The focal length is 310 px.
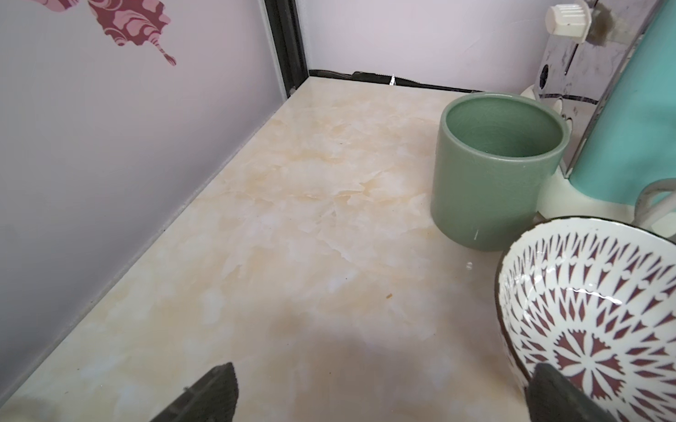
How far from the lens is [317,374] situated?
177 mm

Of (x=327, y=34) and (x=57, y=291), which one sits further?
(x=327, y=34)

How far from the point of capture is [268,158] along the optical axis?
0.324 meters

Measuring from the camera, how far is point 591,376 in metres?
0.137

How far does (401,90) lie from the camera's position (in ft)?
1.299

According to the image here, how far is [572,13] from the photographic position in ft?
0.620

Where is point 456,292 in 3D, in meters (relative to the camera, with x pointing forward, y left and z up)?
(0.196, -0.079, -0.051)

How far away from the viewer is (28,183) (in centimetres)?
24.3

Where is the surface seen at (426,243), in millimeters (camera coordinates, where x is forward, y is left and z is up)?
(226, -68, -23)

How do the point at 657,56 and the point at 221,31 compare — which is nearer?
the point at 657,56

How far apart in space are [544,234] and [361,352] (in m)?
0.120

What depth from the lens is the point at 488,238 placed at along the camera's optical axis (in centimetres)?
20.4

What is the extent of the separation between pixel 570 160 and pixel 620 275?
7.8cm

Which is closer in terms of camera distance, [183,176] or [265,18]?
[183,176]

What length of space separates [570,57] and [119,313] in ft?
1.180

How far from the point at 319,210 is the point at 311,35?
0.324 metres

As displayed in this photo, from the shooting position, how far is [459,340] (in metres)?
0.176

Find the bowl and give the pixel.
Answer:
[623, 349]
